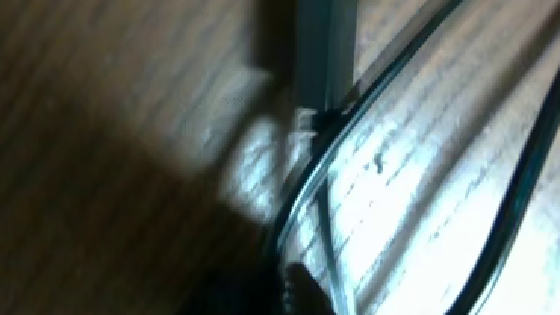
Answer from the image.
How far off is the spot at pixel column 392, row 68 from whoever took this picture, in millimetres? ~97 millimetres
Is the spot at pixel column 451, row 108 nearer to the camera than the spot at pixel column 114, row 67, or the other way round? The spot at pixel column 114, row 67
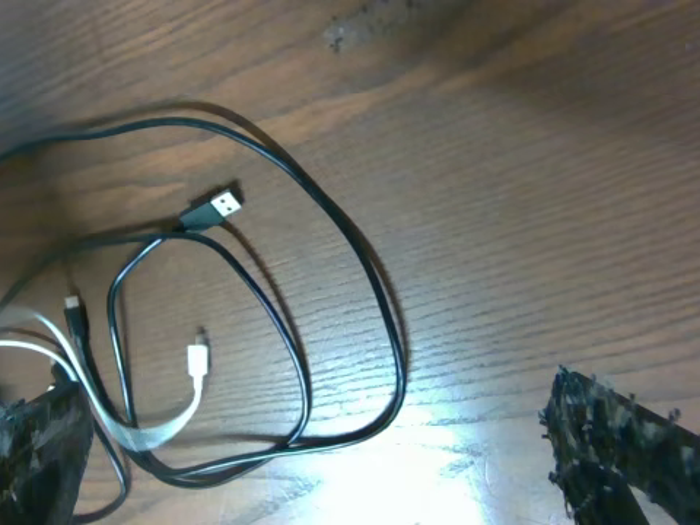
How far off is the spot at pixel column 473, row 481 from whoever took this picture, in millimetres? ~251 millimetres
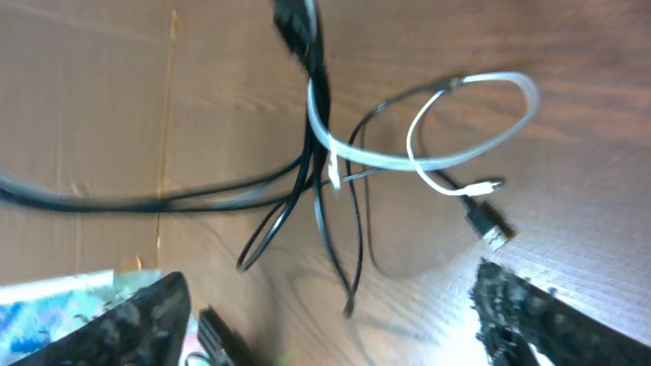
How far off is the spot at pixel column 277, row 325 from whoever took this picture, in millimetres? ~464 millimetres
